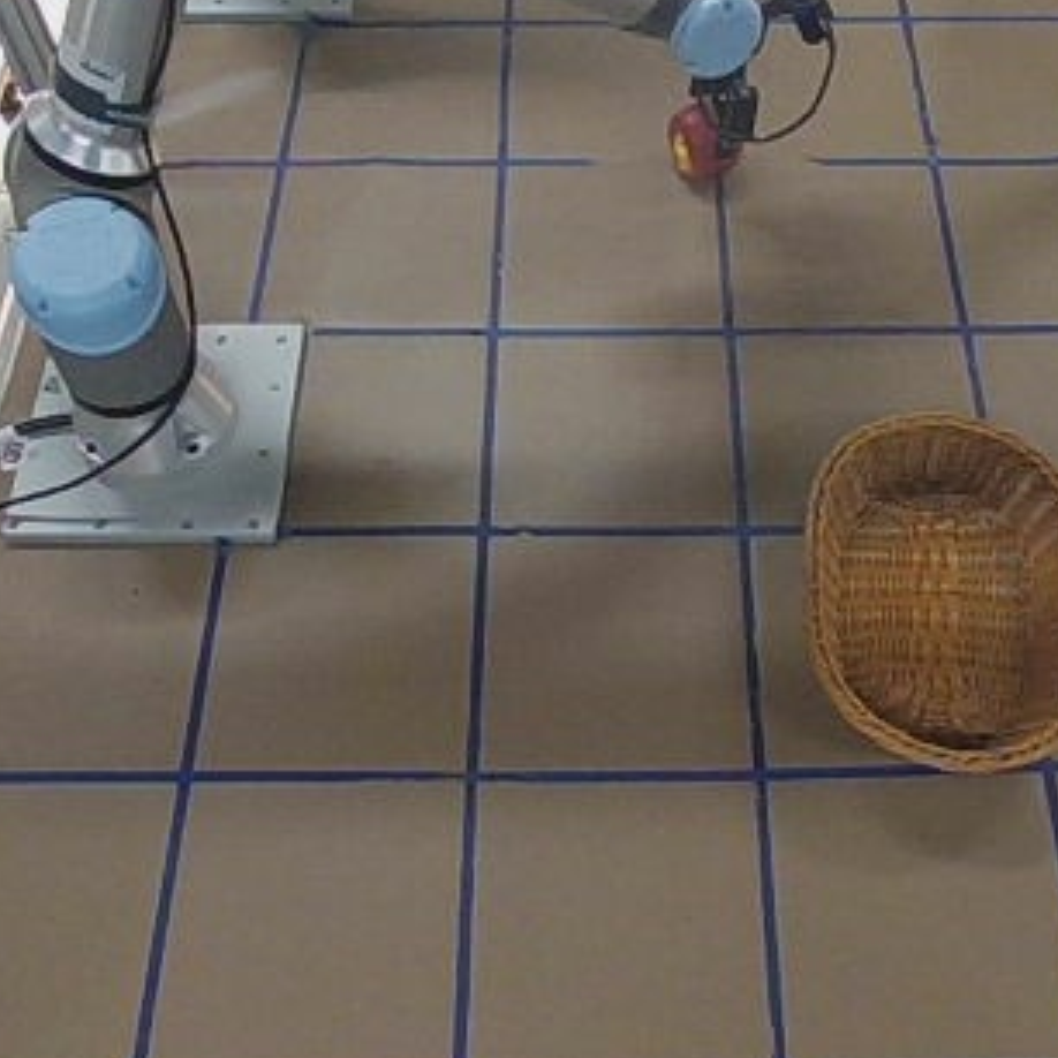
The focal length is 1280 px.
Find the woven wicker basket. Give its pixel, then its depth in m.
(956, 592), 1.124 m
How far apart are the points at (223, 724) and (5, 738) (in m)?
0.184
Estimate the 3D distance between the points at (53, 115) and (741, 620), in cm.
72.0
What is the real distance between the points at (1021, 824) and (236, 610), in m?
0.699
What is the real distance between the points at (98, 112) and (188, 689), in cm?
48.3
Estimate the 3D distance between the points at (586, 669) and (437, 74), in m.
0.799
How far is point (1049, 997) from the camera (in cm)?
97.3
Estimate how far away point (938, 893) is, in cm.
101.0
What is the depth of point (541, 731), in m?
1.085
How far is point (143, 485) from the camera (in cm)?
118.4
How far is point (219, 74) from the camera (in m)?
1.486
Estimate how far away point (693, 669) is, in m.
1.111
